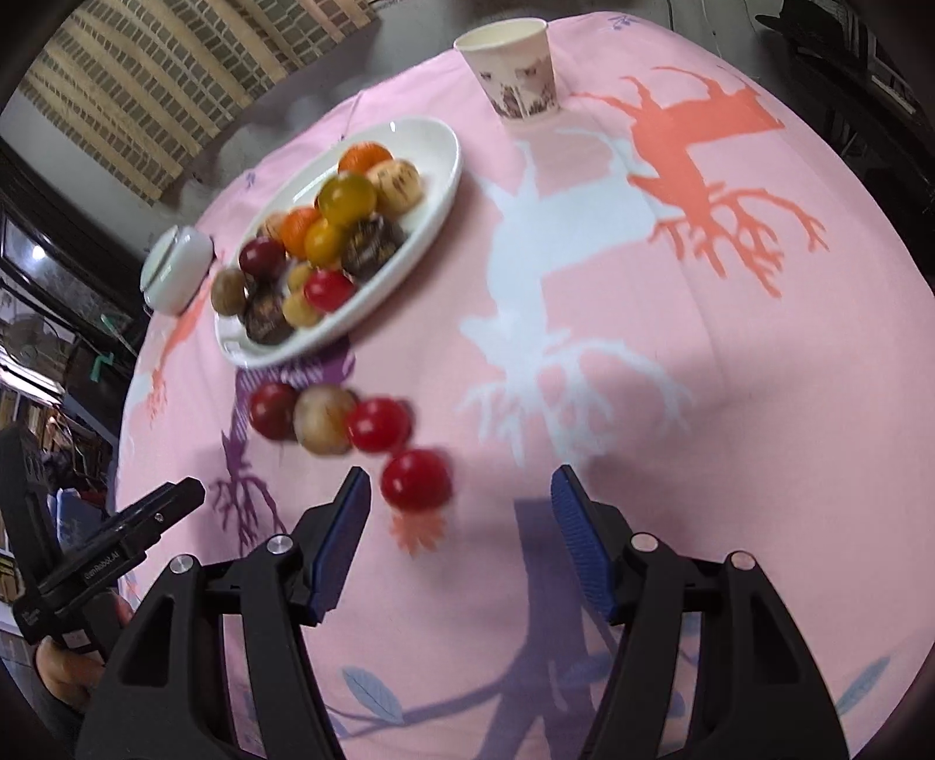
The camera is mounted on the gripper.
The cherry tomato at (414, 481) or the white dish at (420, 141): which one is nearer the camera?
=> The cherry tomato is closer.
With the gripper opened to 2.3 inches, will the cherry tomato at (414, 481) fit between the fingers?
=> yep
